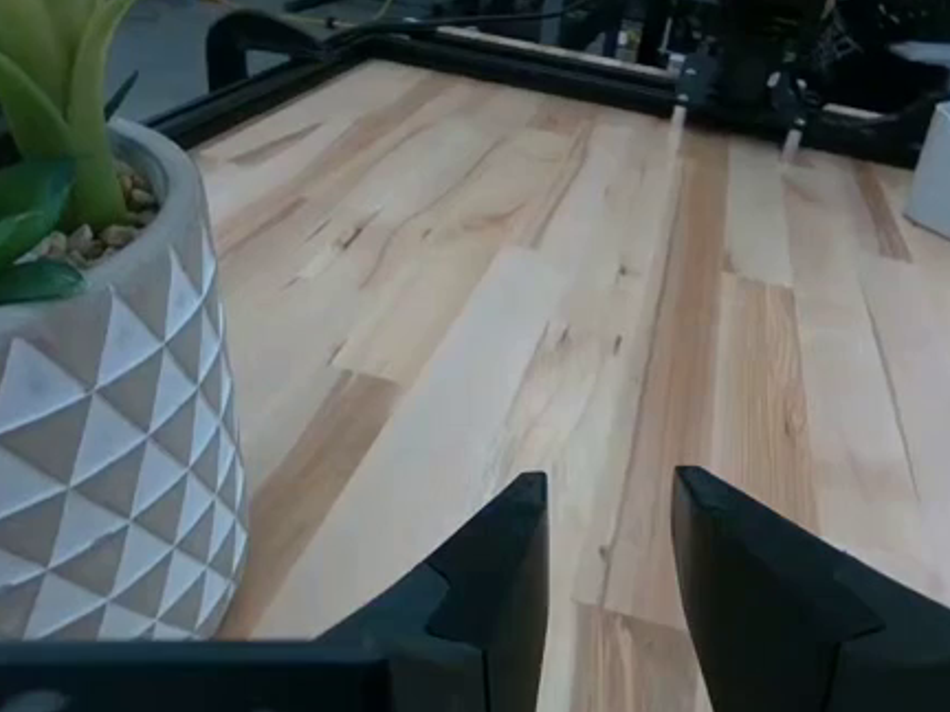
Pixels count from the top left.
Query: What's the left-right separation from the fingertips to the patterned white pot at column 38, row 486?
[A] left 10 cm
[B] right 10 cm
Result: A
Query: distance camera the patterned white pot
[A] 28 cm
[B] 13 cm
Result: B
